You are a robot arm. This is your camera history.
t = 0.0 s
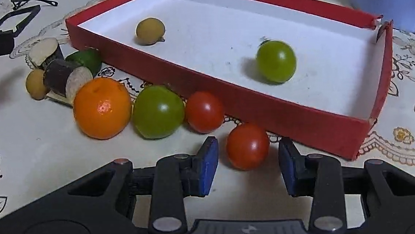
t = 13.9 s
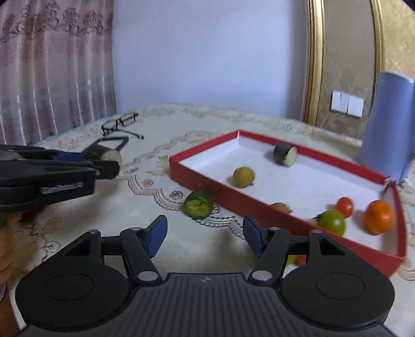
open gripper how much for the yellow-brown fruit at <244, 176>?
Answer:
3.2 cm.
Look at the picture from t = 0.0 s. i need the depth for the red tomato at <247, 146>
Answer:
14.1 cm.
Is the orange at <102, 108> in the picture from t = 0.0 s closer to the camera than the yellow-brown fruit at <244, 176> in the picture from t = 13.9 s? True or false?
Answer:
True.
